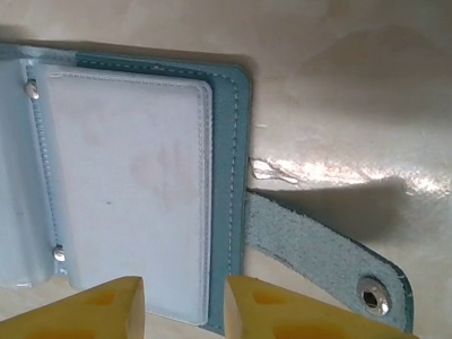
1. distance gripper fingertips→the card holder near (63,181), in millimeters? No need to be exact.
approximately 82 mm
